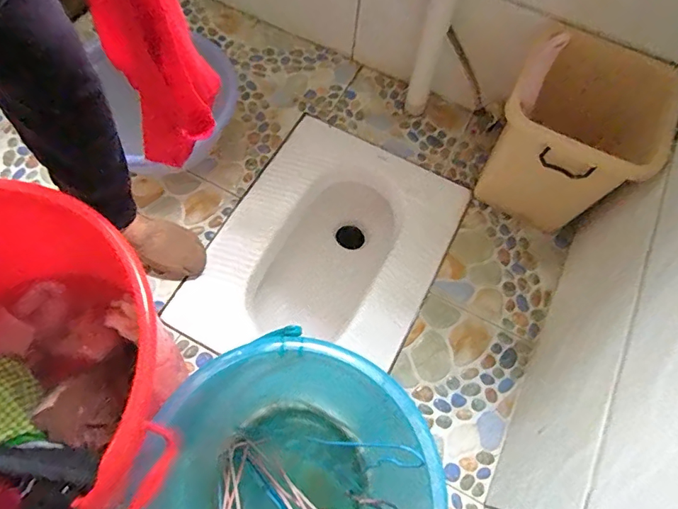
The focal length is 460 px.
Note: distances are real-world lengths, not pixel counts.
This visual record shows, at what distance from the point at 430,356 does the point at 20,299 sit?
677mm

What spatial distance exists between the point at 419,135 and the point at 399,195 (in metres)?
0.17

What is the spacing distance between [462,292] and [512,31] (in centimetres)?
50.1

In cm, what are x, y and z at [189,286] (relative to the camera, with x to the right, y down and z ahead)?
(-29.1, 6.1, 87.9)

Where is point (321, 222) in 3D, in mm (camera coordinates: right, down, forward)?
(-43, -82, 1153)

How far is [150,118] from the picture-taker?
1.726 feet

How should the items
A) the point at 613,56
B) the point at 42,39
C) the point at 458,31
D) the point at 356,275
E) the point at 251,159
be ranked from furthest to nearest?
1. the point at 356,275
2. the point at 251,159
3. the point at 458,31
4. the point at 613,56
5. the point at 42,39

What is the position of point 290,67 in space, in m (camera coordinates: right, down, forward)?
(-0.120, -0.459, 1.117)

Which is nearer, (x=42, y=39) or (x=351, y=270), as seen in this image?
(x=42, y=39)

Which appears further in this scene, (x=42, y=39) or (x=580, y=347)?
(x=580, y=347)

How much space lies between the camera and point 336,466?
749 millimetres

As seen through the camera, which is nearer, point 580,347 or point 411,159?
point 580,347

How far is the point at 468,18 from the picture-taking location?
88.3 cm

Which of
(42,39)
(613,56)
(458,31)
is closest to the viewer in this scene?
(42,39)

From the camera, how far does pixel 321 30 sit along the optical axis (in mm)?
1087

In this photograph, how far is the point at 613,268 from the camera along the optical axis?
2.767 feet

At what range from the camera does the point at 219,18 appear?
1.17m

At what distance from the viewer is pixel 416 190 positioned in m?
0.99

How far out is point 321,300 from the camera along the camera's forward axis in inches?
42.05

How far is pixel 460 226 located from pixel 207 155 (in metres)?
0.56

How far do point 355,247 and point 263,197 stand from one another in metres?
0.28

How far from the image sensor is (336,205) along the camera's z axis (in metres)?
1.16

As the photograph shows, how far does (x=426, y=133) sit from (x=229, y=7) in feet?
1.98
